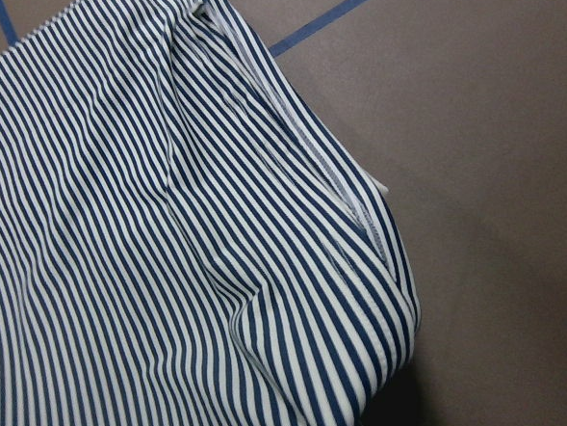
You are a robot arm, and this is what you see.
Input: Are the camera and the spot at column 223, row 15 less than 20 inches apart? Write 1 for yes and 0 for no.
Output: 1
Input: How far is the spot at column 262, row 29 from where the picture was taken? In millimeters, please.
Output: 372 millimeters.
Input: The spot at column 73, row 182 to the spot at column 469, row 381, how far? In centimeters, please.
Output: 31.4 centimeters.
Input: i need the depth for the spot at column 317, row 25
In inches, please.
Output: 14.3 inches.
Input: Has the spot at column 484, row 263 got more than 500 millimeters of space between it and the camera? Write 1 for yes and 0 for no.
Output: 0
